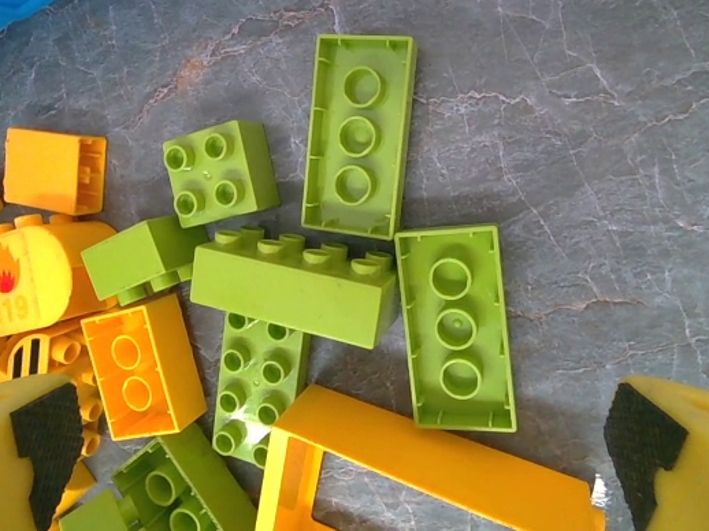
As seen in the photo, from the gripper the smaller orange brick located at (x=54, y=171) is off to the left.
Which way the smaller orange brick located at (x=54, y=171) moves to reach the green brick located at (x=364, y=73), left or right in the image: right.
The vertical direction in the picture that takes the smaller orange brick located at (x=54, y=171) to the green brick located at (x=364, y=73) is up.
